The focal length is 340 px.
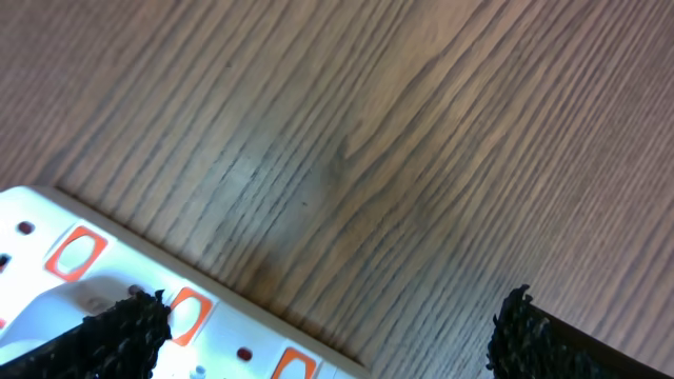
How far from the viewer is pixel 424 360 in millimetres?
176

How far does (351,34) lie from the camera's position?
0.592 feet

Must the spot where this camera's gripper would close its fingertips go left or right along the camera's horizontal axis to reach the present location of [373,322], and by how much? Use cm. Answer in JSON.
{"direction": "right", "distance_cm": 2.0}

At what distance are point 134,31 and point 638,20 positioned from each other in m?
0.271

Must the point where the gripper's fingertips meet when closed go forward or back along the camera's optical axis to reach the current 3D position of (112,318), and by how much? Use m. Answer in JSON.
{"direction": "back", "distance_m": 0.021}

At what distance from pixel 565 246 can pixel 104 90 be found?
25.5cm

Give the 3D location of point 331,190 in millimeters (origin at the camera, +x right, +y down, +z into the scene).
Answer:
(-2, 1, 177)

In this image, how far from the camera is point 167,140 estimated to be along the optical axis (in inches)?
6.88

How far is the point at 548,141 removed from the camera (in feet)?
0.598

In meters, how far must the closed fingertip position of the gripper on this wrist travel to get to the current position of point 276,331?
0.075

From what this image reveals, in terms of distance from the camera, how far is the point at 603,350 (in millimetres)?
64

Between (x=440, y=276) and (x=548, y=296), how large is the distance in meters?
0.059

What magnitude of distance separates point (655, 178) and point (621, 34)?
81mm

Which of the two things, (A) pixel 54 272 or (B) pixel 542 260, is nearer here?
(A) pixel 54 272

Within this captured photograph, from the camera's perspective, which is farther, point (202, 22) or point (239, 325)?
point (202, 22)

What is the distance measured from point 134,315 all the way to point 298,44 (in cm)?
14.8

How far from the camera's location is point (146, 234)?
0.566 feet

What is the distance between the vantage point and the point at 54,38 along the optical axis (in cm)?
17.3

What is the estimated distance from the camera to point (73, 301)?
0.397ft

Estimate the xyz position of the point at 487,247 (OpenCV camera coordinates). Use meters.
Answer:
(0.080, 0.032, 0.179)

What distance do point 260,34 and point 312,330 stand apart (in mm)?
156

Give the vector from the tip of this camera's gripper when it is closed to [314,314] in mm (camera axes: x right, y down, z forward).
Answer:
(-10, 30, 79)

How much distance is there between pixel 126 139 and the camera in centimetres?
17.4

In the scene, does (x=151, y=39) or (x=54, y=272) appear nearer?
(x=54, y=272)

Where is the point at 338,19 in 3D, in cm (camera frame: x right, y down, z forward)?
(0.2, -8.9, 18.0)
